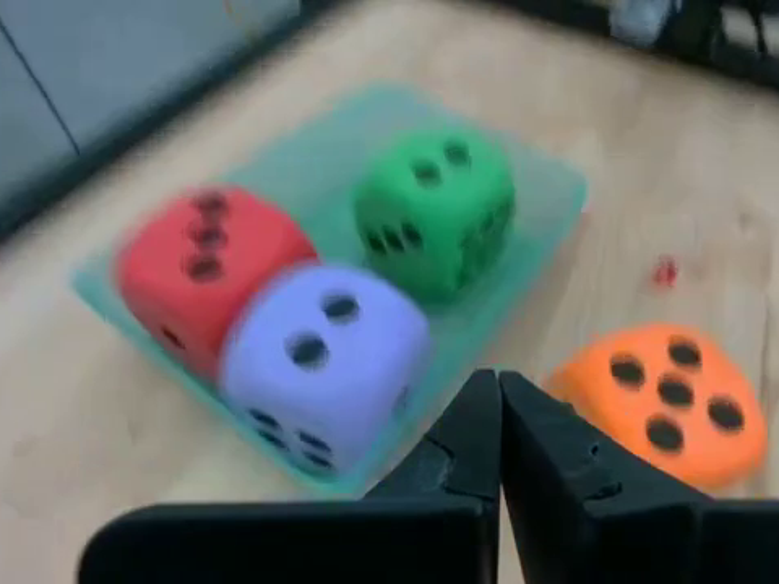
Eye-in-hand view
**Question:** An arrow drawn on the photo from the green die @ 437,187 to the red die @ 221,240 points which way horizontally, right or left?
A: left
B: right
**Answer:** A

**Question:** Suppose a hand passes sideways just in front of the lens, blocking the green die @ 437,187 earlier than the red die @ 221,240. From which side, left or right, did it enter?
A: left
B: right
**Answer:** B

